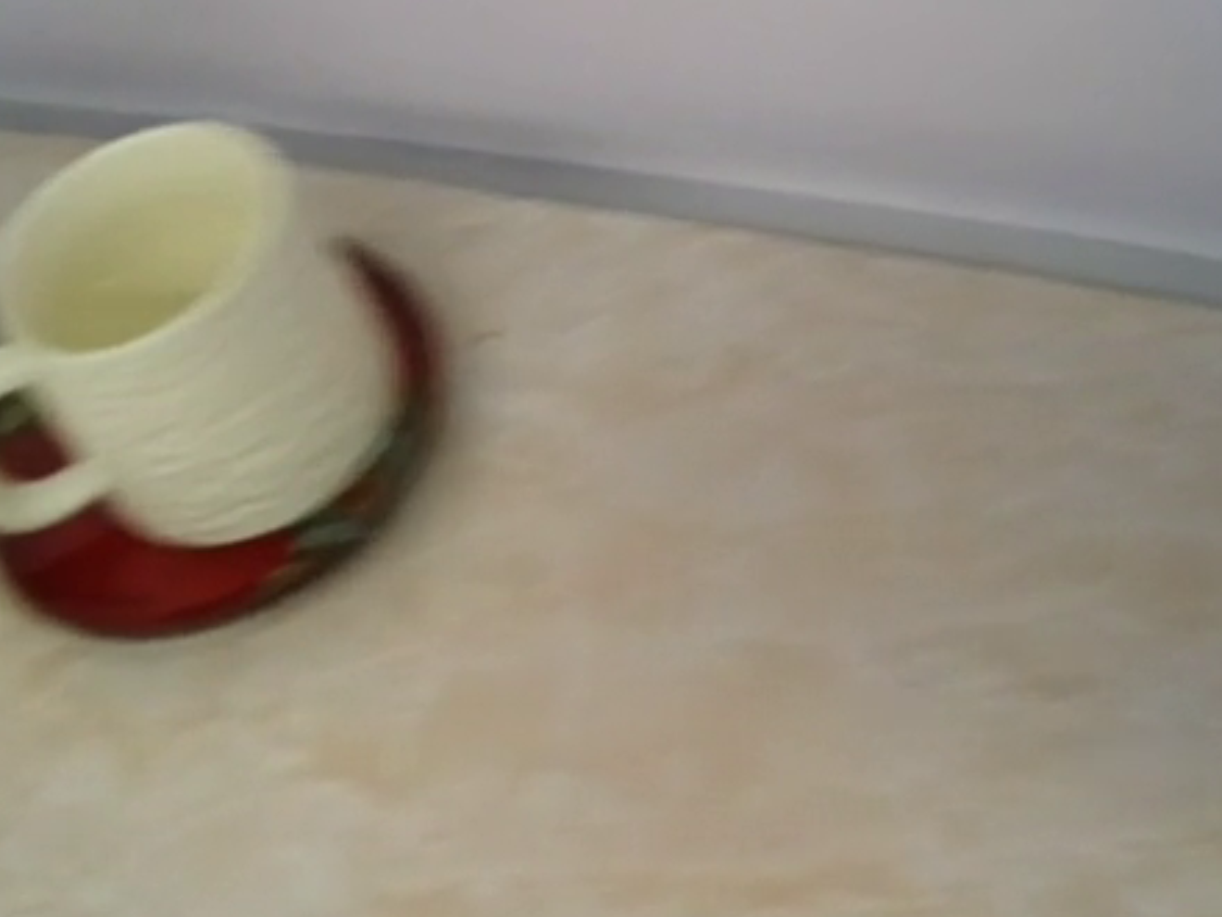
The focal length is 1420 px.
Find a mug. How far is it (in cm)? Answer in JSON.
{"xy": [204, 362], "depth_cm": 36.0}
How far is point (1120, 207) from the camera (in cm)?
43.3
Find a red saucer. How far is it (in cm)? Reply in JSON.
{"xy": [87, 573], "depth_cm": 41.2}
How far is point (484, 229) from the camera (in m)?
0.49
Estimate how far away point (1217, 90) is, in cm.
38.3
